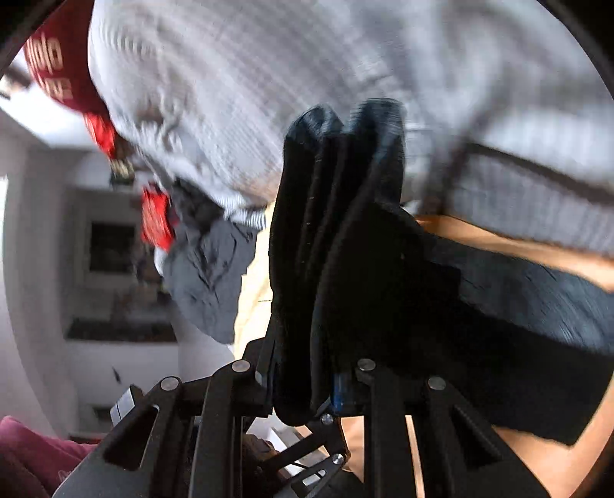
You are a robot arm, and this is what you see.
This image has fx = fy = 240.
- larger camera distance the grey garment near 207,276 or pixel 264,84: the grey garment near 207,276
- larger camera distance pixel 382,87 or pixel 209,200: pixel 209,200
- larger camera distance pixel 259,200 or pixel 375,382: pixel 259,200
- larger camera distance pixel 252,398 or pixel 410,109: pixel 410,109
